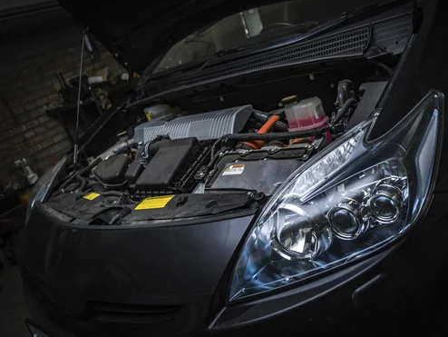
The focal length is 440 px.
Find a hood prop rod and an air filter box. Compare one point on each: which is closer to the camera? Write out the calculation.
Hood prop rod: at (79, 97), depth ≈ 209.3 cm
Air filter box: at (171, 167), depth ≈ 155.0 cm
Comparison: 155.0 < 209.3
Closer: air filter box
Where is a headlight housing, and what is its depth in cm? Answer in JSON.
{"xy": [344, 203], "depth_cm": 110.5}
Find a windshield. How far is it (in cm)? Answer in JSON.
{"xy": [266, 26], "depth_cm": 203.8}
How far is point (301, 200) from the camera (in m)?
1.140
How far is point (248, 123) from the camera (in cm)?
185.6
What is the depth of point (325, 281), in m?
1.069
